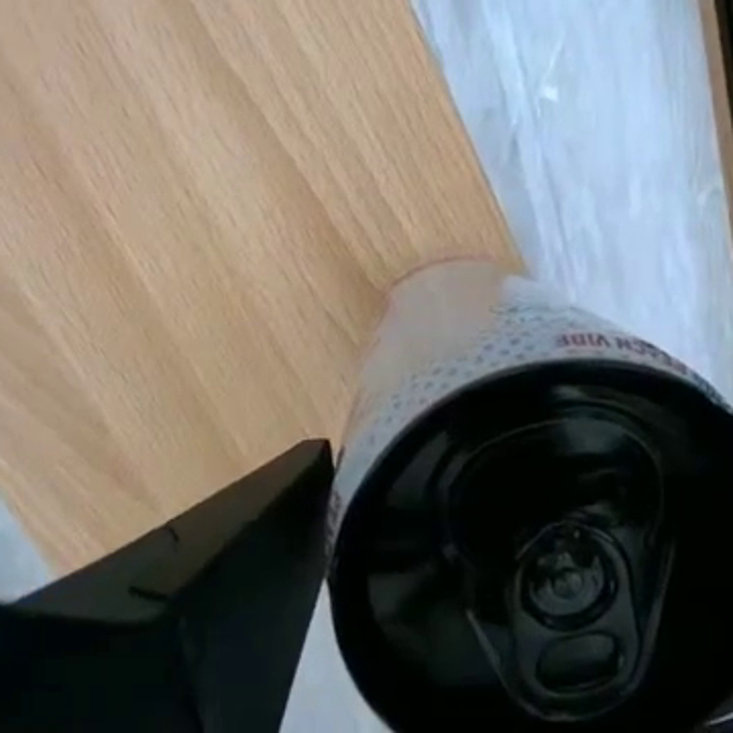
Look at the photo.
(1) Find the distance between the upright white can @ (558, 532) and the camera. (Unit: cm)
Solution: approx. 7.5 cm
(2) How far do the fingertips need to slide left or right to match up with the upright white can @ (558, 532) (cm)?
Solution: 0.1 cm right
